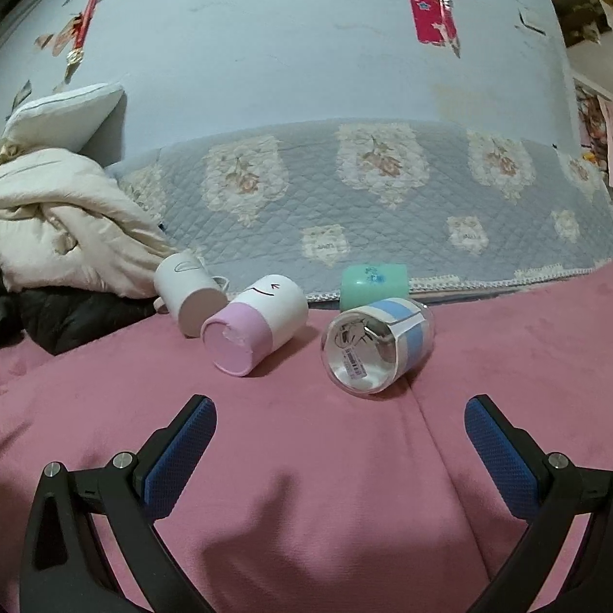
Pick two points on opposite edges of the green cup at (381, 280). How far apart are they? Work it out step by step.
Actual span ≈ 9.0 cm
Endpoints: (340, 289), (407, 275)
Apparent span = √((407 - 340)² + (289 - 275)²) = 68 px
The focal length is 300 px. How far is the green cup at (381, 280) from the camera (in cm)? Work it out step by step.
Distance = focal length · actual span / apparent span = 300 · 9.0 / 68 = 39.7 cm
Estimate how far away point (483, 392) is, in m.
0.234
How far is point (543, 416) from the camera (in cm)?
18.5
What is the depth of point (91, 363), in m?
0.255
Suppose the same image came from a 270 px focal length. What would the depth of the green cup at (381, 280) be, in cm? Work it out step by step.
Distance = focal length · actual span / apparent span = 270 · 9.0 / 68 = 35.7 cm
